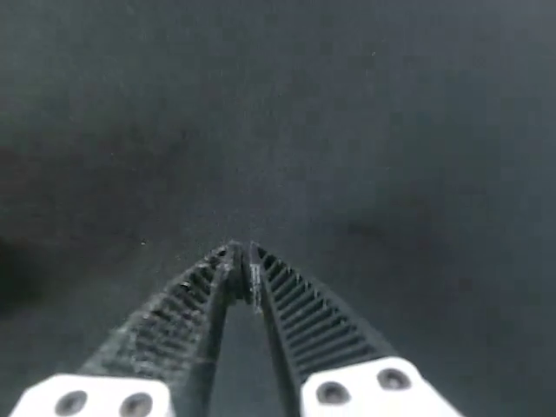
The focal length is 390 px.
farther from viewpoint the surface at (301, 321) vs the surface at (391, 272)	surface at (391, 272)
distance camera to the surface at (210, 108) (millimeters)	254
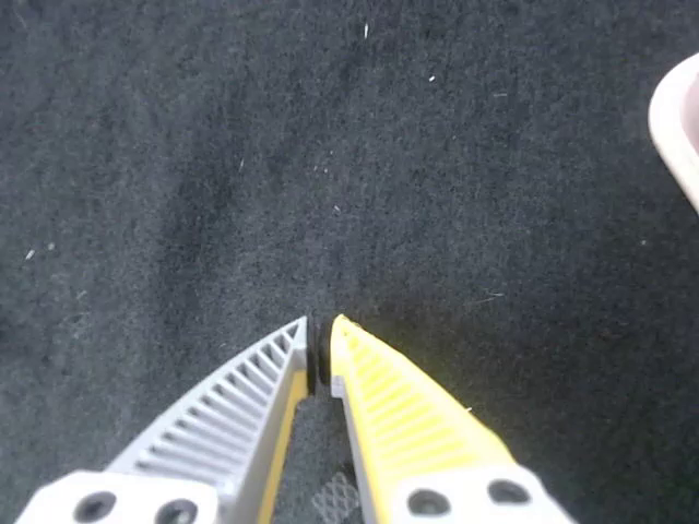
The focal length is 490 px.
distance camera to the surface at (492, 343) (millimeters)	151
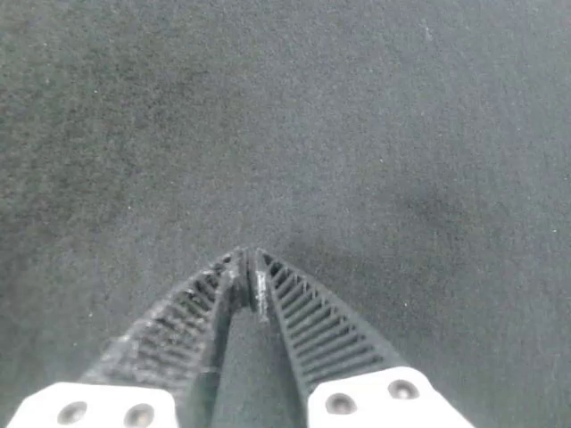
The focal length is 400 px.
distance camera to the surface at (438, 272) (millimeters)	191
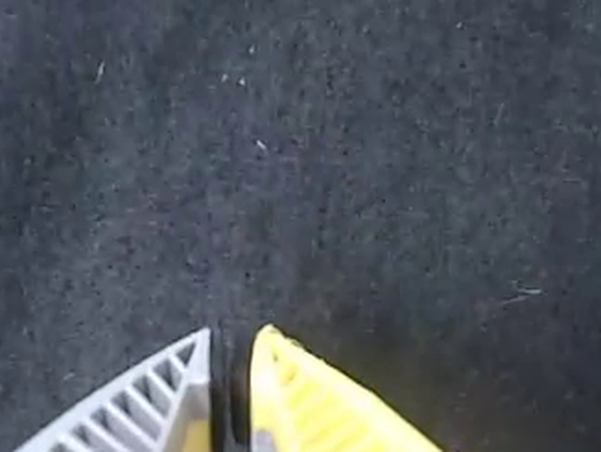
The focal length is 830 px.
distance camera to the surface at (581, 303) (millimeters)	142
